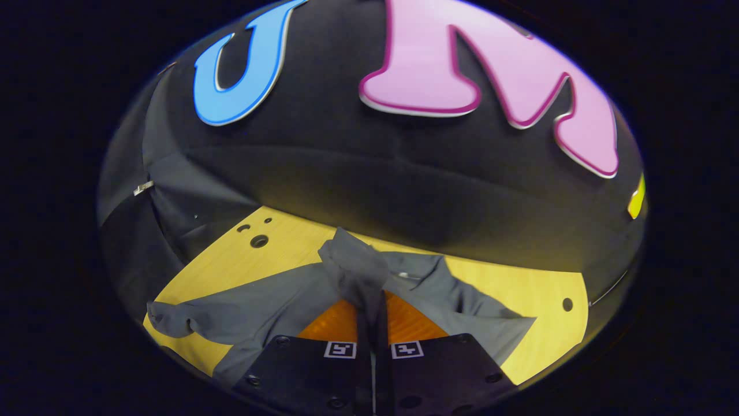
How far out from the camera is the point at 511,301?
27.0cm

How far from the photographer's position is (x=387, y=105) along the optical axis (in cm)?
17.0

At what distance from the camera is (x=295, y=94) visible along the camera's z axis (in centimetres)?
18.7

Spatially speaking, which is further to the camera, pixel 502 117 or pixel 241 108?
pixel 241 108

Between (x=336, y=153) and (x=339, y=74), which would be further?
(x=336, y=153)

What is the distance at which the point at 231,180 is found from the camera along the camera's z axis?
419 mm

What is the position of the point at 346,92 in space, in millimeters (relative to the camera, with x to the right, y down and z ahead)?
(-29, -161, 175)

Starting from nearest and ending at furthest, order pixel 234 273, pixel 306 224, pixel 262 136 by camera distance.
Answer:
pixel 262 136 < pixel 234 273 < pixel 306 224

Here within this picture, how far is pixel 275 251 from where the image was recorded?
1.362 ft

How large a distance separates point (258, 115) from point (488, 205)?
0.405 m

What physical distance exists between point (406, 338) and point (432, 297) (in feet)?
0.775

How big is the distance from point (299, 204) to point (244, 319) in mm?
328

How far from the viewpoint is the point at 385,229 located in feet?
1.317

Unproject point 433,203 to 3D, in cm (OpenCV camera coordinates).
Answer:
(10.2, -1.7, 29.1)

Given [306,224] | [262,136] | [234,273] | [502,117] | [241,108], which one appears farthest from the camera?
[306,224]

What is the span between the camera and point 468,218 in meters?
0.292

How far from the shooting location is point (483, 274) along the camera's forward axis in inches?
13.87

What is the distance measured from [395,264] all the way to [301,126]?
313mm

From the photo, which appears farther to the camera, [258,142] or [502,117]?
[258,142]

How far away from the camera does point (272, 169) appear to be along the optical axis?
1.097ft

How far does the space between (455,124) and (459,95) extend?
42 mm

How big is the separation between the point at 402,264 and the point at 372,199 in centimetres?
15.0

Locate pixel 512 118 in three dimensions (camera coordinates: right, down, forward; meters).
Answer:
(0.145, -0.110, 0.124)
